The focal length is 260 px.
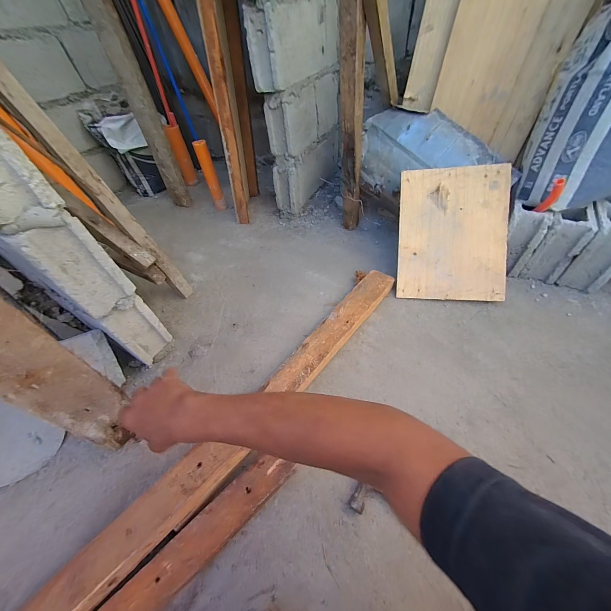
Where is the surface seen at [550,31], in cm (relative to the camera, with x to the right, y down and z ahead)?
(64.7, -72.6, 68.0)

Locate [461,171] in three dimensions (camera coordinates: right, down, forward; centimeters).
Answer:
(47.8, -41.0, 78.5)

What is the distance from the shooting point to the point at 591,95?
0.591 metres

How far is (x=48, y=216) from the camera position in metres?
0.414

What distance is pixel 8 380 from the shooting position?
37.7 cm

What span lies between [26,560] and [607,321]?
1469 millimetres

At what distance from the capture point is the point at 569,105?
63.0cm

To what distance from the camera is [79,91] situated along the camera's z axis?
4.539ft

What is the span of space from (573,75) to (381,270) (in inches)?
25.26

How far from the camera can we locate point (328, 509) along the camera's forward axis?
493 mm

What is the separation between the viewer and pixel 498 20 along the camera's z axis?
71.5 centimetres

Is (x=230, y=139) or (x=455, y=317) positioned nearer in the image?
(x=455, y=317)

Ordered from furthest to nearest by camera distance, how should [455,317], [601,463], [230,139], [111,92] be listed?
[111,92]
[230,139]
[455,317]
[601,463]

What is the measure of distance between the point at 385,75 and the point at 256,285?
31.48 inches

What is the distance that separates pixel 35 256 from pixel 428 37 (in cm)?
119.7

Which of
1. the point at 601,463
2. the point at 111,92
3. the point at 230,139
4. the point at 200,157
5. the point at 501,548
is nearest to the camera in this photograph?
the point at 501,548

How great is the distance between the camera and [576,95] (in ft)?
2.033

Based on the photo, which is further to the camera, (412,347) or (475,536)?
(412,347)

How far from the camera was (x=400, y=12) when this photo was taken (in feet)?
3.286

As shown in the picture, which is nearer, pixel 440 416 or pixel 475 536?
pixel 475 536

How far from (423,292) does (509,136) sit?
1.873 feet

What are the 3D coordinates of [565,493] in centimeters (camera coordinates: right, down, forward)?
(48.8, 35.2, 48.1)

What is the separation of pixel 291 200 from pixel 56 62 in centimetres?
142.7
